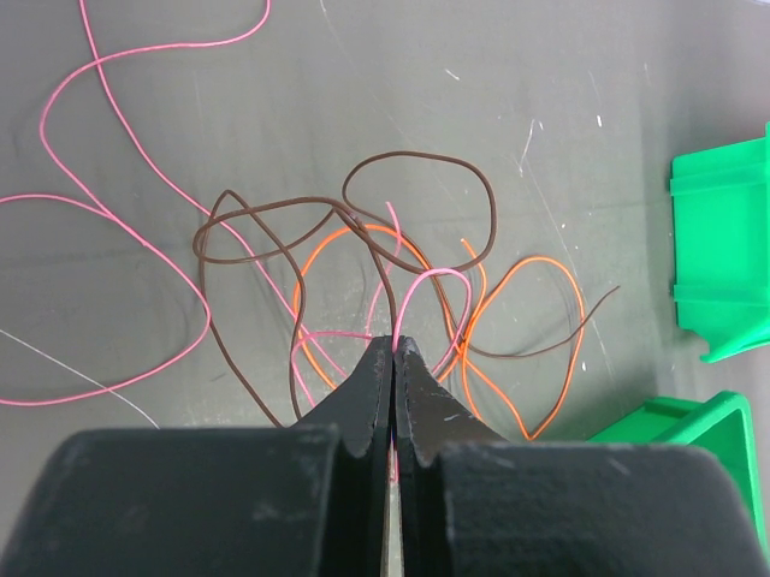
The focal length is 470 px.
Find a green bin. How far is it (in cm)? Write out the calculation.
Pixel: (720, 185)
Endpoints: (720, 148), (720, 358)
Size in the image = 358 − 148 = 210 px
True size ≈ 16.6 cm
Depth = focal length × true size ÷ size in the image = 470 × 16.6 ÷ 210 = 37.2 cm
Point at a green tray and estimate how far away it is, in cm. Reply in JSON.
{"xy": [693, 426], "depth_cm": 31.5}
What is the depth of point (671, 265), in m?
0.401
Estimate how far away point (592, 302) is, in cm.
35.5
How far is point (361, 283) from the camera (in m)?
0.265
